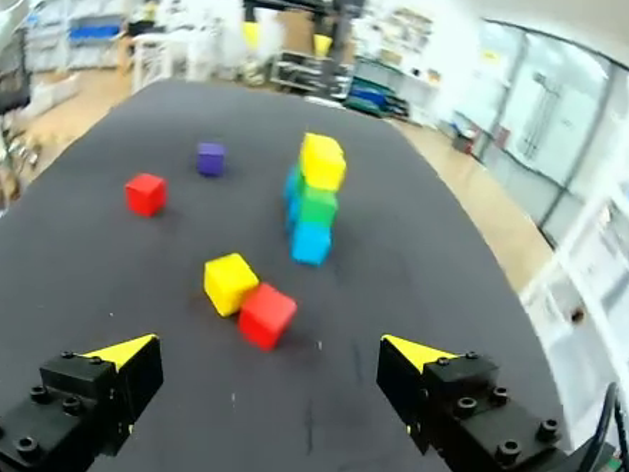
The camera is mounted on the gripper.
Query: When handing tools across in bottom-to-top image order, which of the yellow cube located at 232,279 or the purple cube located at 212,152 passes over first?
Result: the yellow cube
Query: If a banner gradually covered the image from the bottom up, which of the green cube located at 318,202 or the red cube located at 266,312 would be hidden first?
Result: the red cube
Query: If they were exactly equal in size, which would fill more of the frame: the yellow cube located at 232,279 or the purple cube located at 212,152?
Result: the yellow cube
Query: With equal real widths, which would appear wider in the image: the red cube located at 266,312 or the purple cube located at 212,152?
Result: the red cube
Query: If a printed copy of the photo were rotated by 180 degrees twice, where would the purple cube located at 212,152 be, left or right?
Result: left
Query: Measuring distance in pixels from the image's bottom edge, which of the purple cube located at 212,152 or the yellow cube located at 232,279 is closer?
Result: the yellow cube
